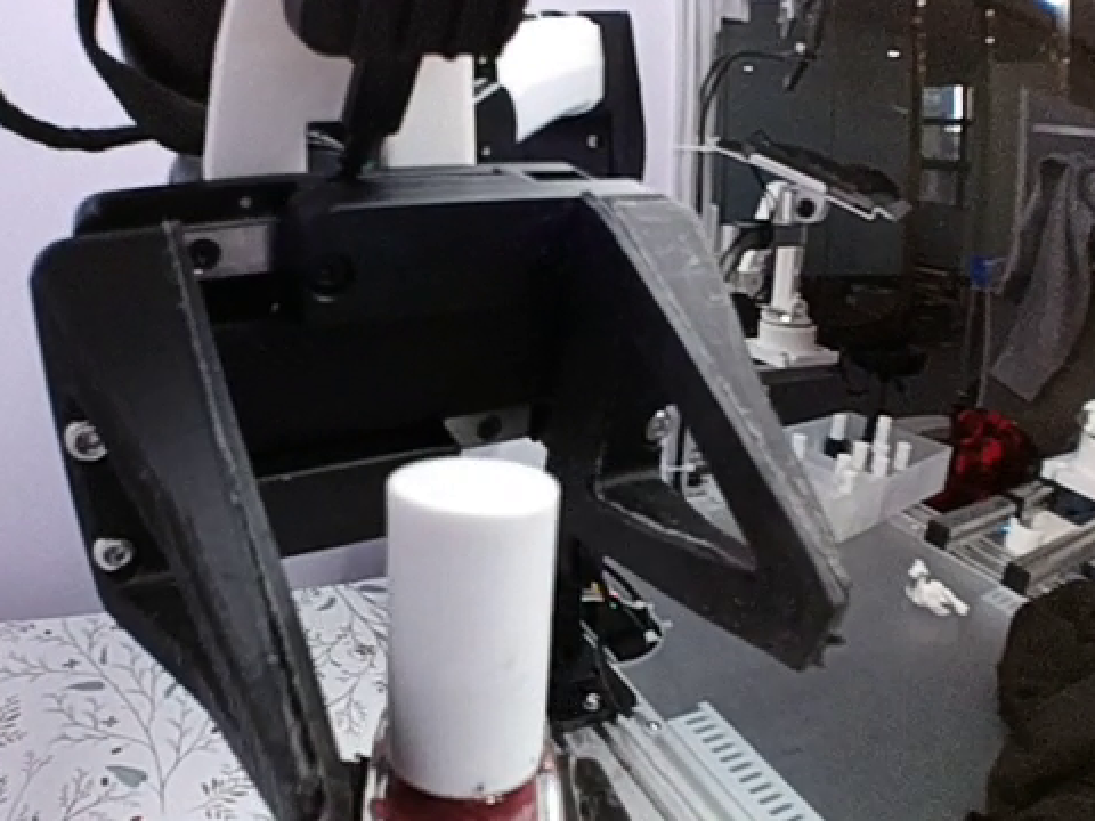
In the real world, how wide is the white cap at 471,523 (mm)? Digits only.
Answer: 14
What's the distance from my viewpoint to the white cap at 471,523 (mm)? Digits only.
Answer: 62
